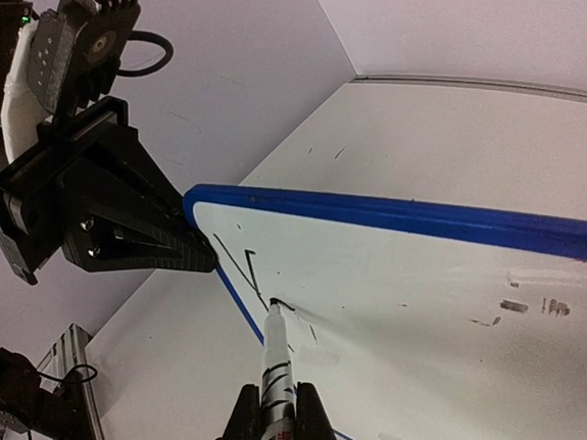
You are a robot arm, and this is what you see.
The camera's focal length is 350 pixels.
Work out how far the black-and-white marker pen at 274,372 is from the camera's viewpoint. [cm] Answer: Roughly 10.2 cm from the viewpoint.
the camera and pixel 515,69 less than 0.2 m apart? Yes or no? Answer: no
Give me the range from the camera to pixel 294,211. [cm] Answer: The depth is 9.8 cm.
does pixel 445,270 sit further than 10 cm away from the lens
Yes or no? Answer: no
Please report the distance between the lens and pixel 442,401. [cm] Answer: Around 11.3 cm.
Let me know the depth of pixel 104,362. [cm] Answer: I'd estimate 45.5 cm.
